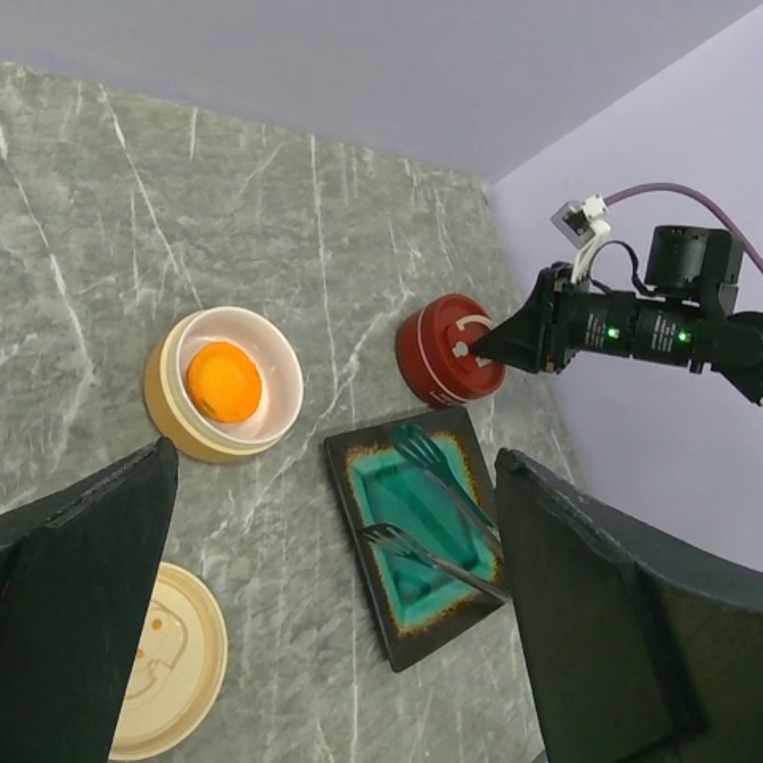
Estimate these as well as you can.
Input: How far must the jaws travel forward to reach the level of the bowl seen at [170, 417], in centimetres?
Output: Roughly 18.0 centimetres.
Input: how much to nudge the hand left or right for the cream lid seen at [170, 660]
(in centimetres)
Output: Maybe 12.1 centimetres to the left.
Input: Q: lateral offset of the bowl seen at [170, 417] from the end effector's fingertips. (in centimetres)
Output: Looks like 13.0 centimetres to the left.
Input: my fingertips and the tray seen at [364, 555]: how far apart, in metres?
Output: 0.409 metres from the fingertips.
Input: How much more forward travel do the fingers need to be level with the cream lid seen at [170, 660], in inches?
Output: About 1.5 inches.
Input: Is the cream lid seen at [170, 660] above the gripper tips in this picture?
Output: No.
